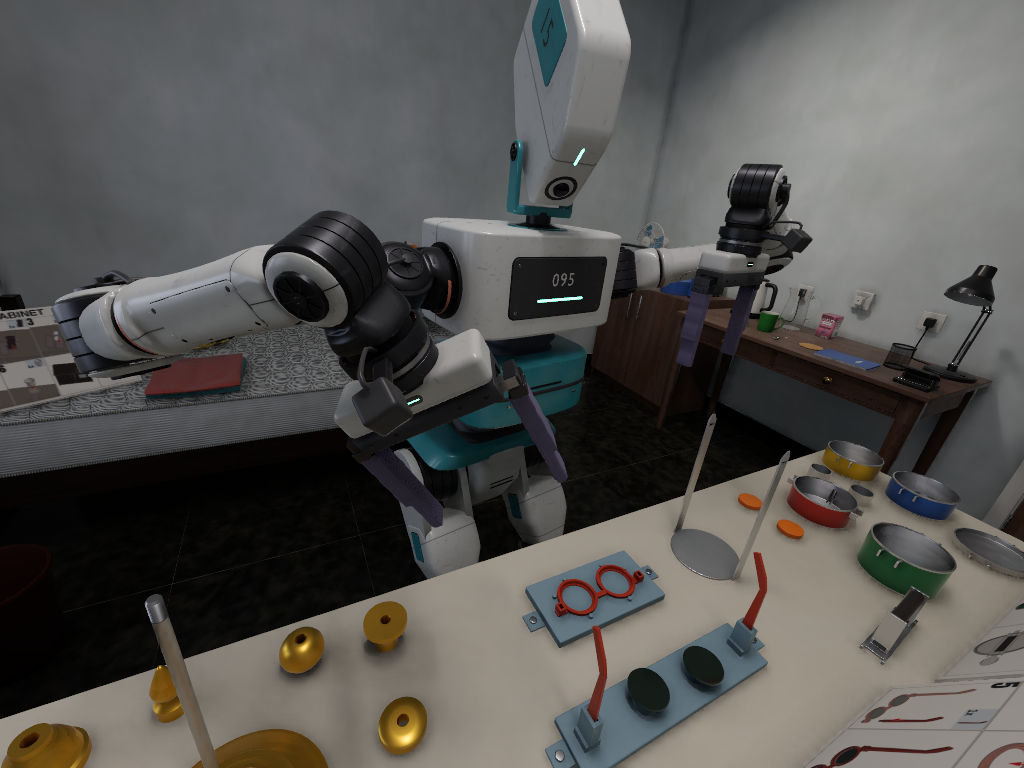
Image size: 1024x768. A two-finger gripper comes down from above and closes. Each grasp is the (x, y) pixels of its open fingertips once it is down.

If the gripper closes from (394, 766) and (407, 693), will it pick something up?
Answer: Yes

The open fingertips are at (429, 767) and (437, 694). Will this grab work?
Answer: No

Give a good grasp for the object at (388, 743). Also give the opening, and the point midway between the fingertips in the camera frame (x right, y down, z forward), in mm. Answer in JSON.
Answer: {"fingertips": [[365, 736], [436, 719]], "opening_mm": 70, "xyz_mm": [-112, 351, 437]}

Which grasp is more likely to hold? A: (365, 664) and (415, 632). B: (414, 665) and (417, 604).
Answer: A

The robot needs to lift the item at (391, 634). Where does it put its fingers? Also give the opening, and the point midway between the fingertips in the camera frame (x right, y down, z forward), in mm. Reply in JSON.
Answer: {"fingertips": [[355, 643], [415, 630]], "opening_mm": 69, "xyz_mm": [-152, 305, 516]}

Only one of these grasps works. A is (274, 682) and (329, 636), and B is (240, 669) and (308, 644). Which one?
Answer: A

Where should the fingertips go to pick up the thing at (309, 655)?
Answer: [[269, 672], [335, 644]]

